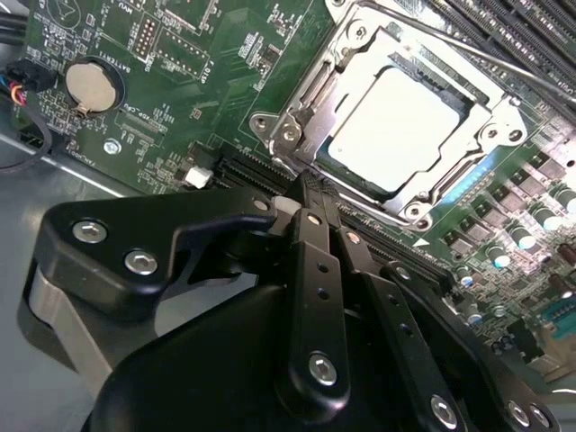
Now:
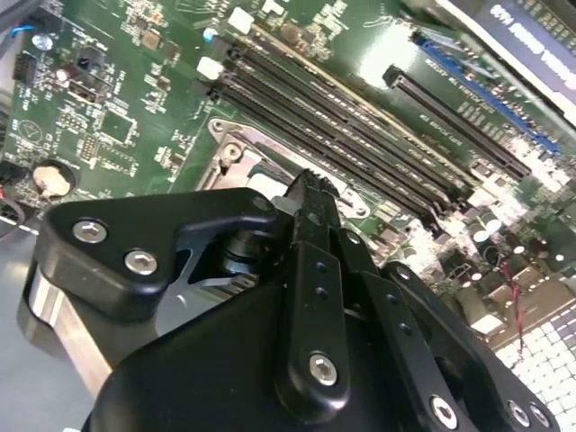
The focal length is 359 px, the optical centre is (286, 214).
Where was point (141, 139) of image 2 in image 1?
[223, 22]
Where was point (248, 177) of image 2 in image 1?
[375, 77]
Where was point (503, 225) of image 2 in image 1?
out of view
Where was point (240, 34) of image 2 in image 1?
out of view
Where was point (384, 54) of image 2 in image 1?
out of view
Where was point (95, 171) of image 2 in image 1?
[152, 75]
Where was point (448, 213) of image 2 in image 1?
out of view
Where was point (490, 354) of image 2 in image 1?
on the gripper
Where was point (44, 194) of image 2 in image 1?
[80, 108]
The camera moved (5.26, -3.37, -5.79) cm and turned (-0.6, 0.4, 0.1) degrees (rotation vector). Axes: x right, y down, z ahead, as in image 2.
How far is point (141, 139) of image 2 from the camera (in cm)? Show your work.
In image 1: (223, 22)
Lens distortion: small
With the camera's turn undone = (223, 22) rotated by (0.6, -0.4, -0.1) degrees = (220, 17)
Disparity in y = 17 − 139 = -122 px
Pixels from centre = 17 − 214 = -197 px
Depth = (focal length × move down − pixels from centre × move ahead) ÷ disparity = (359 × (-3.37) − (-197) × (-5.79)) ÷ (-122) = (-1209.83 − 1140.63) ÷ (-122) = -2350.46 ÷ (-122) = 19.3 cm
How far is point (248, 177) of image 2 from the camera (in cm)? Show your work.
In image 1: (375, 77)
Lens distortion: small
With the camera's turn undone = (375, 77) rotated by (0.6, -0.4, -0.1) degrees = (372, 73)
Disparity in x = 372 − 248 = 124 px
Pixels from centre = 372 − 286 = 86 px
Depth = (focal length × move right − pixels from centre × move ahead) ÷ disparity = (359 × 5.26 − 86 × (-5.79)) ÷ 124 = (1888.34 − (-497.94)) ÷ 124 = 2386.28 ÷ 124 = 19.2 cm
